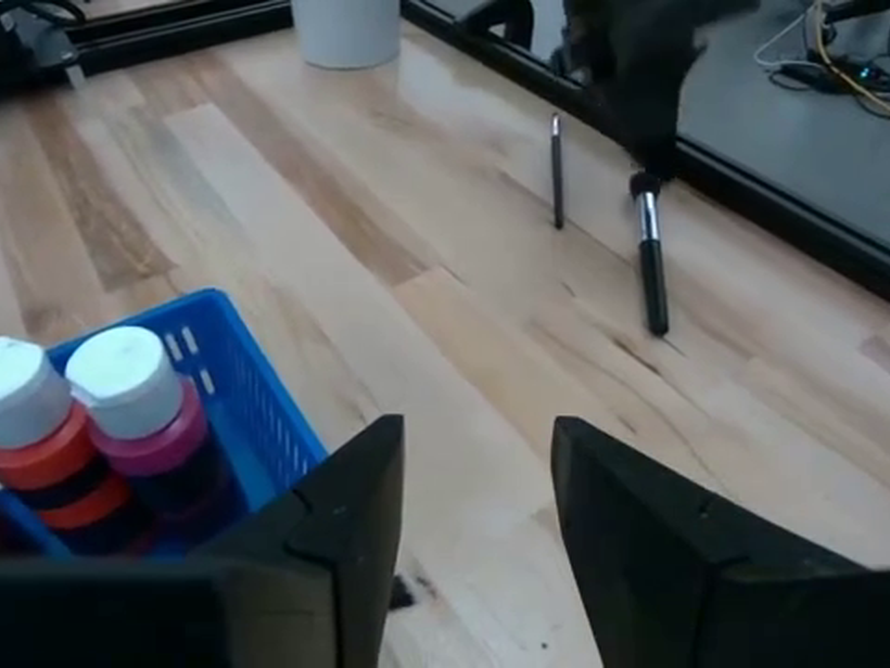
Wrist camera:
1. From the camera's view, if a tape measure were pulled out from the gripper to reach the black frame rail at pixel 794,205, which way would it extend, left or right?
Right
2. After a left-right flip of the image, is the thinner brush at pixel 557,167 to the right or left of the black frame rail at pixel 794,205?
Right
3. If a vertical line through the gripper splits the frame and I delete the piece holding the thinner brush at pixel 557,167, is it the right or left piece that gets deleted?
Right
